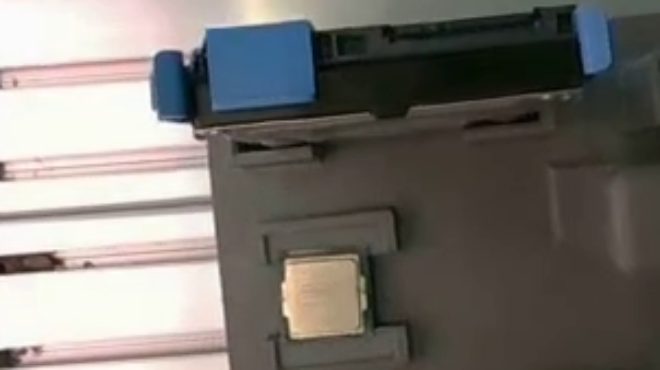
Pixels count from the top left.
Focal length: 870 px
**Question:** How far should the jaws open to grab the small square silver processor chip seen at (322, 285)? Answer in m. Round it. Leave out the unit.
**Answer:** 0.03

